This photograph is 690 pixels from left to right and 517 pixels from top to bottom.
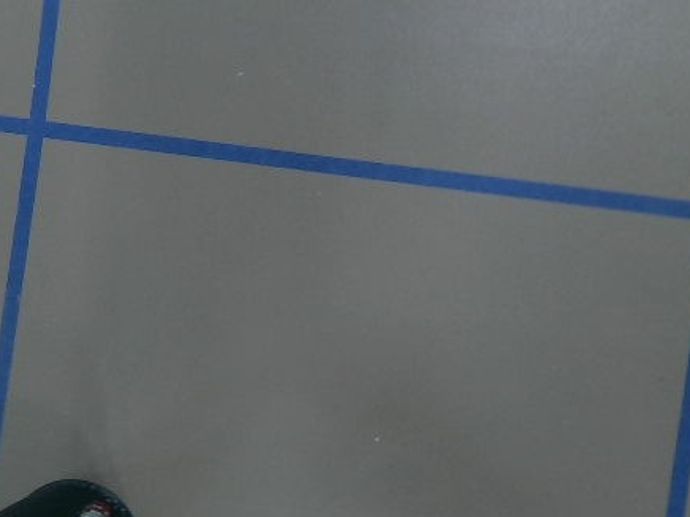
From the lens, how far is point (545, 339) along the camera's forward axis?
406 mm

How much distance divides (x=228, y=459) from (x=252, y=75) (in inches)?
8.73

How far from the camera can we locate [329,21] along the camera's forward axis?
0.422 metres

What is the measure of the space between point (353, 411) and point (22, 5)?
30.9 cm

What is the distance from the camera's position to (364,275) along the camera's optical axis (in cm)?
41.4

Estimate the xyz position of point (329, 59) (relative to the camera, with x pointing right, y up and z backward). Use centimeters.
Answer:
(-0.9, 11.4, -42.1)

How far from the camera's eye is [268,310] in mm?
417

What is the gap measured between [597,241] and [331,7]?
0.200m

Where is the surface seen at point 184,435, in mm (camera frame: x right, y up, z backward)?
(-93, -102, -417)

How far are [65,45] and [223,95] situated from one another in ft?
0.330

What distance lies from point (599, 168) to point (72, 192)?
302mm

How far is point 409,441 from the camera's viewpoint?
0.408 m

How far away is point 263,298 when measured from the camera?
418 mm

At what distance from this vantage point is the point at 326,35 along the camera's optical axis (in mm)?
422

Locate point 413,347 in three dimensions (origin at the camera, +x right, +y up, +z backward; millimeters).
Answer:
(39, -50, -411)

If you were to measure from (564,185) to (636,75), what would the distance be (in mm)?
73

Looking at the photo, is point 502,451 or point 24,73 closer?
point 502,451

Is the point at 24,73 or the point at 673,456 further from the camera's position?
the point at 24,73

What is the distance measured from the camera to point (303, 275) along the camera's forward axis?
417 mm

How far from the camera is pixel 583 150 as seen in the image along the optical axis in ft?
1.343

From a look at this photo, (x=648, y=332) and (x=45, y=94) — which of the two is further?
(x=45, y=94)
